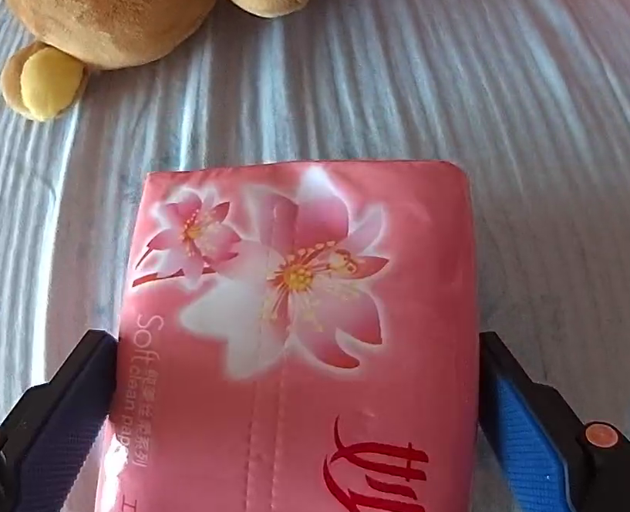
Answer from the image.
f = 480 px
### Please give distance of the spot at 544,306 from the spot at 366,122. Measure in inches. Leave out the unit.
3.7

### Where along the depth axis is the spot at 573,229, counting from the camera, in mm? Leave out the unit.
155

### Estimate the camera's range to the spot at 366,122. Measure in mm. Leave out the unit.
176

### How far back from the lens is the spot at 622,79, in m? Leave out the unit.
0.174

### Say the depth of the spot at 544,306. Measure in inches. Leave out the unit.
5.8

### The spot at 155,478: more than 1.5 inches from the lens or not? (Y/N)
Y.

